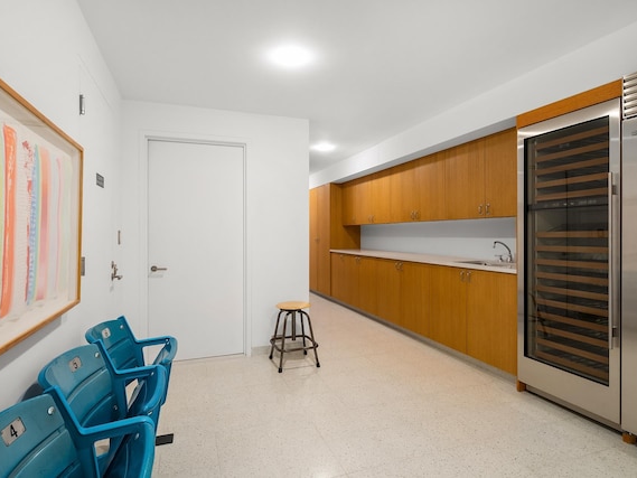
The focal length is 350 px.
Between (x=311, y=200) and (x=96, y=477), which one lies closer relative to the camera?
(x=96, y=477)

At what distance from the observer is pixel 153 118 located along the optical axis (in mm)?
3398

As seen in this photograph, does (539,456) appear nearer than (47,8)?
No

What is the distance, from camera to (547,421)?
2.41 m

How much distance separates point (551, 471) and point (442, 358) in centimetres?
171

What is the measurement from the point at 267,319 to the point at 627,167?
3220mm

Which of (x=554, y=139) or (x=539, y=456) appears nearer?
(x=539, y=456)

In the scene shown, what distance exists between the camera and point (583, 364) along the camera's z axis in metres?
2.43

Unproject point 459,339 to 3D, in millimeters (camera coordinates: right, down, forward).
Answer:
(1421, 1016, 3538)

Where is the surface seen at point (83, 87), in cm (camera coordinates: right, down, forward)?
(-140, -90, 206)

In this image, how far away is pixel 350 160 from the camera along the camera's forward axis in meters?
5.79

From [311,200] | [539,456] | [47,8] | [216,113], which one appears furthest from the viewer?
[311,200]

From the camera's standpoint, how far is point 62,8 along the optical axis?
1.67 m

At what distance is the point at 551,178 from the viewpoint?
8.71ft

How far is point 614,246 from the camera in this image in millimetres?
2176

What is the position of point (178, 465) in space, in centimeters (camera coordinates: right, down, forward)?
(-79, 127, 195)

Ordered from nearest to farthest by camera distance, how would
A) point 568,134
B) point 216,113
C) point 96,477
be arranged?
point 96,477, point 568,134, point 216,113

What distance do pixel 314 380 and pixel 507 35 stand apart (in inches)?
118

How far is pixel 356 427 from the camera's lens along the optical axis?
2.32 m

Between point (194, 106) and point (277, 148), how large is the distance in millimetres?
930

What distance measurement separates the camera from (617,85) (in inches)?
85.3

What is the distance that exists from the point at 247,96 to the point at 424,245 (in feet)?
10.3

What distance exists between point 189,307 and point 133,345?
1.40 metres
